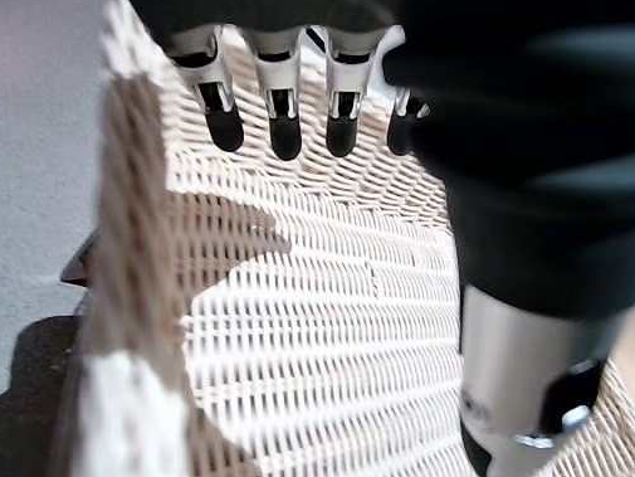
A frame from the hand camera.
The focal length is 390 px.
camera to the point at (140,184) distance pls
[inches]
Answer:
around 4.9 inches
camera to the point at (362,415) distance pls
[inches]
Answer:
around 7.8 inches
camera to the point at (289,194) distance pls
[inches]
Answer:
around 9.6 inches
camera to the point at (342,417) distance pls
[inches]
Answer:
around 7.5 inches
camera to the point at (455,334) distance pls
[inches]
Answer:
around 11.4 inches
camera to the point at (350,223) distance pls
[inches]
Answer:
around 10.6 inches
